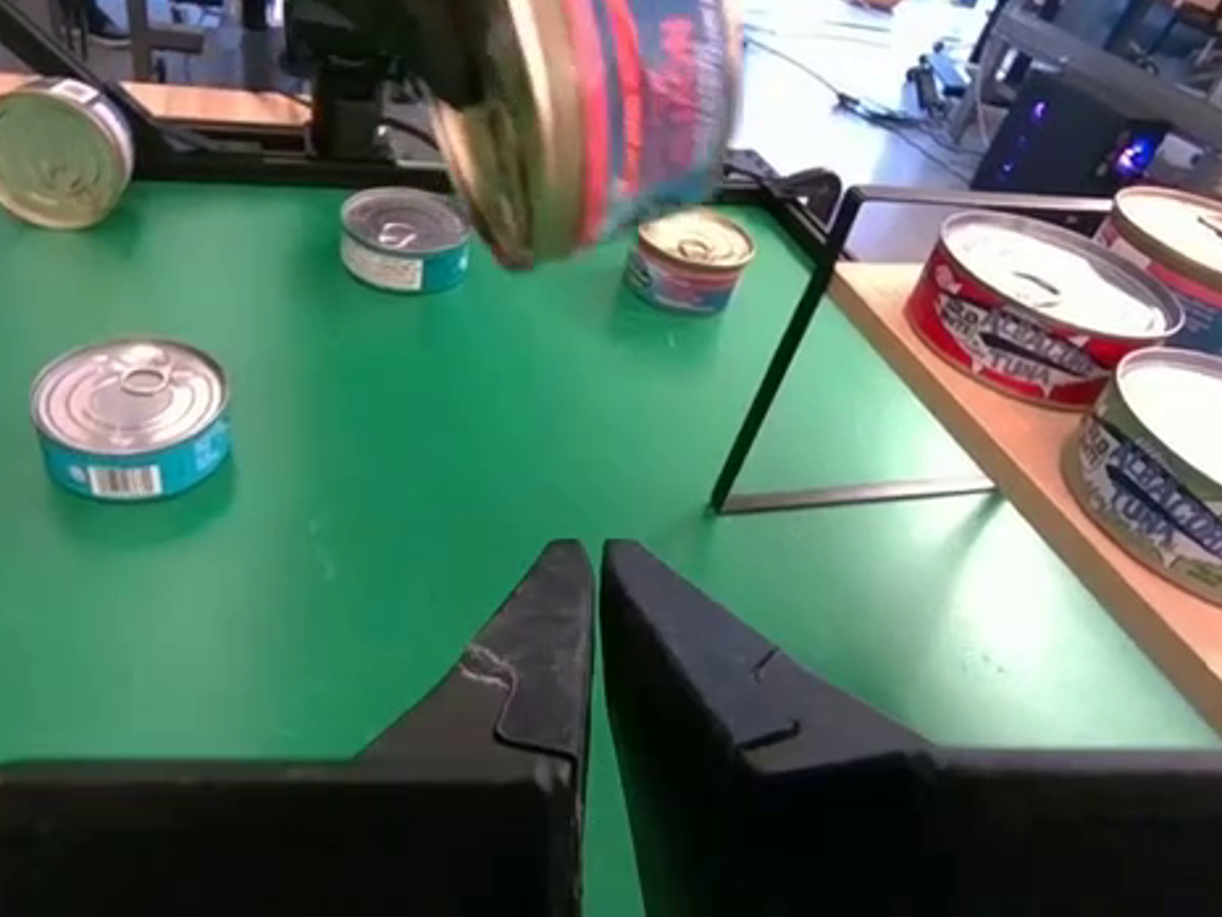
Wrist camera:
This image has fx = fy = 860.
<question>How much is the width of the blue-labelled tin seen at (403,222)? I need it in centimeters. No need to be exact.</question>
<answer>Roughly 8 cm</answer>
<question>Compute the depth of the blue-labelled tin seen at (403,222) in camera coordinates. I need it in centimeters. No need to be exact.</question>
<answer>Roughly 56 cm</answer>
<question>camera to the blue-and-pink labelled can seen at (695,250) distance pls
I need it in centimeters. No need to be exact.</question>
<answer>Roughly 58 cm</answer>
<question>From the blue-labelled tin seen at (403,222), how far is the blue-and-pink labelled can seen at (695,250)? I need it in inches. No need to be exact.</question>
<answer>Roughly 8 in</answer>
